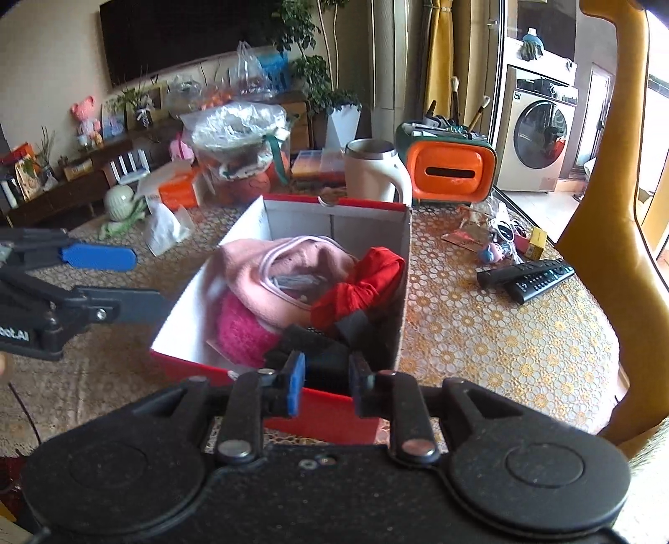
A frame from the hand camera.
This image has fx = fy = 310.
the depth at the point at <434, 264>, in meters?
Approx. 0.464 meters.
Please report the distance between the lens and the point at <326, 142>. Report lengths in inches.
Approx. 68.8 inches.
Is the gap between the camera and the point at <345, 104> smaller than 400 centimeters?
Yes.
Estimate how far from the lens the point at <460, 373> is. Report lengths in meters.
Approx. 0.328 meters.
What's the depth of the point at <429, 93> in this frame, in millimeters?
Approx. 1361 millimeters.
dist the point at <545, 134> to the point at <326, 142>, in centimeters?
Approx. 143.7 centimeters.
